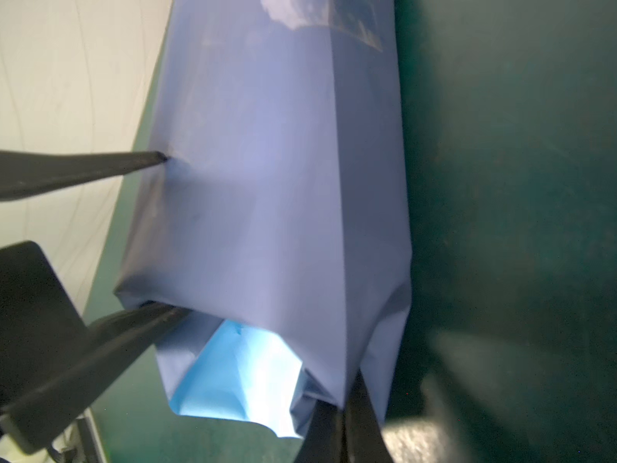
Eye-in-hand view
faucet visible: No
the spot at pixel (490, 45) vs the spot at pixel (530, 440) depth delta (cm): 2.9
distance from the spot at pixel (329, 16) to the spot at pixel (476, 147) (cm): 7.7
pixel of the paper: (273, 180)
